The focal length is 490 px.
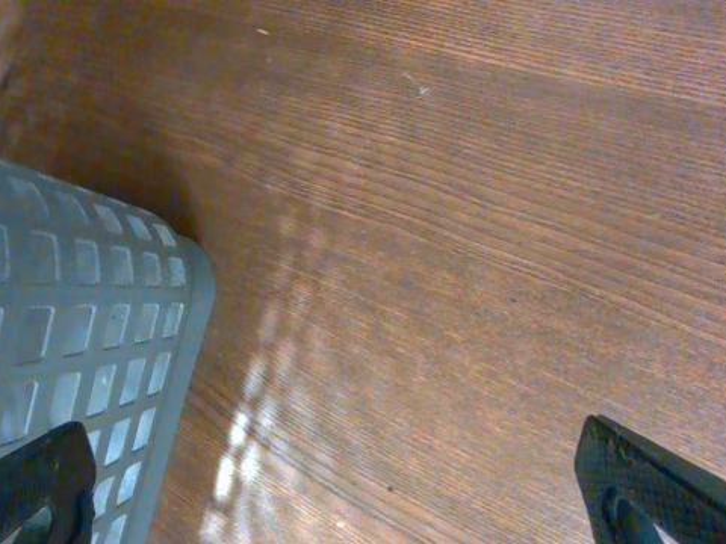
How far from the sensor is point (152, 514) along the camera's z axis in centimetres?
35.1

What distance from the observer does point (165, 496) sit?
1.148ft

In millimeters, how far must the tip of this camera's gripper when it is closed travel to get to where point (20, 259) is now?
162

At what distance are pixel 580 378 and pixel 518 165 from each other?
0.386 ft

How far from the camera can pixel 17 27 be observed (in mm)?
448

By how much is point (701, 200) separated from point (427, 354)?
6.14 inches

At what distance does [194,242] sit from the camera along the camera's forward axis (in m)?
0.344

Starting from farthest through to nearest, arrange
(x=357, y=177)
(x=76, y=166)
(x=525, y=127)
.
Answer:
(x=76, y=166) → (x=357, y=177) → (x=525, y=127)

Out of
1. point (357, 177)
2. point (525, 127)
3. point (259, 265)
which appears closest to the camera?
point (525, 127)

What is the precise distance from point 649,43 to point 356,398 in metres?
0.249

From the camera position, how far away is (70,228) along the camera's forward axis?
211mm

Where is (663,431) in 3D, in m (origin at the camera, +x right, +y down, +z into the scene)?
(0.144, 0.077, 0.241)

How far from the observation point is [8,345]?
0.610ft

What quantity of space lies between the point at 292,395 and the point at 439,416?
96 mm

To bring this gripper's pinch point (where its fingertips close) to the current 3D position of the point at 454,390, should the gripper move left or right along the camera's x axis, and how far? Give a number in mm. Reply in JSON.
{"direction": "right", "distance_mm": 57}

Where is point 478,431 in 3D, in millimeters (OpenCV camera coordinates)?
(63, 88, 273)

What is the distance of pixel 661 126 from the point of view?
9.83 inches

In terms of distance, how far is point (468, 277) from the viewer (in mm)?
280

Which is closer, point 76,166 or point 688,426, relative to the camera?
point 688,426

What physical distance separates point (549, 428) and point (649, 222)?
116 mm

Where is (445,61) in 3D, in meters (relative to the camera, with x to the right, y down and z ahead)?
(0.048, -0.125, 0.293)

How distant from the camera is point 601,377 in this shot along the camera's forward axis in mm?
253

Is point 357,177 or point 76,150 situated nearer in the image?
point 357,177

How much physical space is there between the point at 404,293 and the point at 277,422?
121 millimetres

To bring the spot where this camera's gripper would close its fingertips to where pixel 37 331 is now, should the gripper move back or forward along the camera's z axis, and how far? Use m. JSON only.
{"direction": "forward", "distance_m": 0.103}

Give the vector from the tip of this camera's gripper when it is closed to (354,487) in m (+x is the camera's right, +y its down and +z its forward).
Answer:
(0.000, 0.097, 0.203)

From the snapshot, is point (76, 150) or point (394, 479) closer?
point (394, 479)
